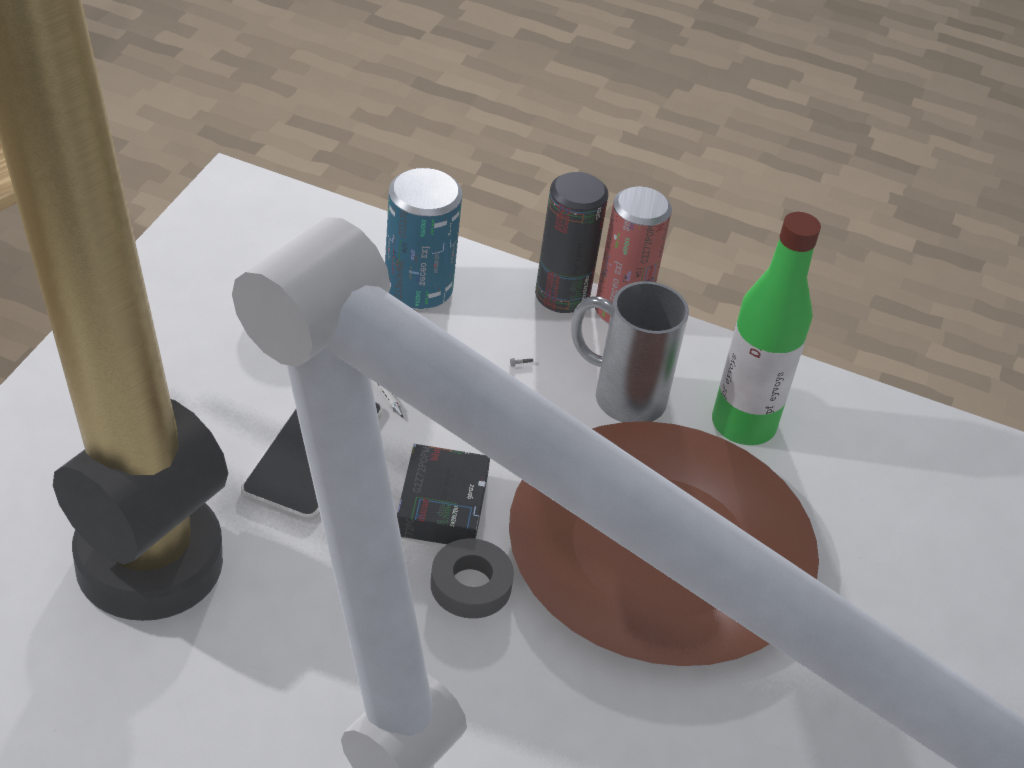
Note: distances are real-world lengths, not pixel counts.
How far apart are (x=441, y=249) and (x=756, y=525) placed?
0.377m

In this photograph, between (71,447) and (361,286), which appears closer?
(361,286)

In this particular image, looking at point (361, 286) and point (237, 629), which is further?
point (237, 629)

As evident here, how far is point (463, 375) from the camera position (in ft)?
2.567

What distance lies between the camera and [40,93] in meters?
0.960

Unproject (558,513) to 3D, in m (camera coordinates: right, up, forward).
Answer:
(0.039, -0.108, 1.346)

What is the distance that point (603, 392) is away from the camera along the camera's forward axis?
4.707ft

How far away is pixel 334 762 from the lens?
1171 mm

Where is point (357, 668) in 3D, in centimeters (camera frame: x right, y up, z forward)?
(-9.0, -16.5, 93.7)

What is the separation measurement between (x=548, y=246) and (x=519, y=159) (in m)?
1.711

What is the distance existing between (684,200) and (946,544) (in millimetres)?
1818

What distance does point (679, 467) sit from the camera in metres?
1.397

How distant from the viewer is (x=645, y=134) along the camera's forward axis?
3.263m

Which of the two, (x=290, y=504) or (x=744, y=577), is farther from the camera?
(x=290, y=504)

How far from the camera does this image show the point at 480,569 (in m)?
1.304

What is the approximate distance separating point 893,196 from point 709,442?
1.928 metres

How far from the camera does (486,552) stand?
1.296m
